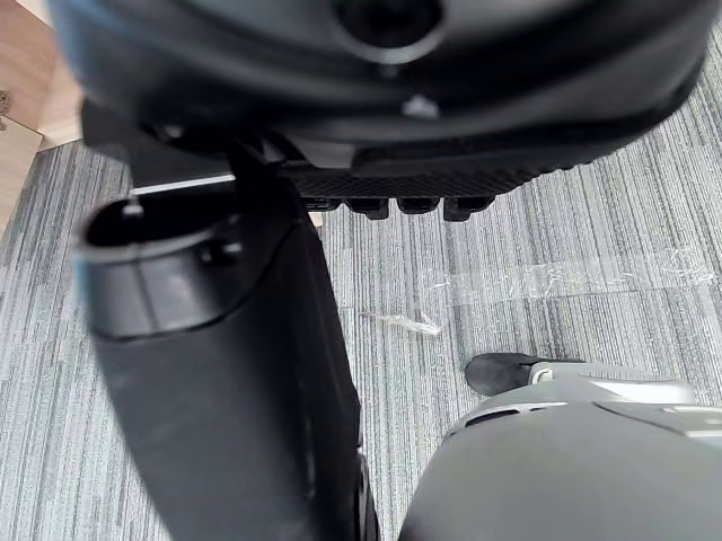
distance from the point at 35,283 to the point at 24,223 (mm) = 213
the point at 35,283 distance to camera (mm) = 933
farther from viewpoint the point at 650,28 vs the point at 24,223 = point at 24,223
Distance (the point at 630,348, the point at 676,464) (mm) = 532
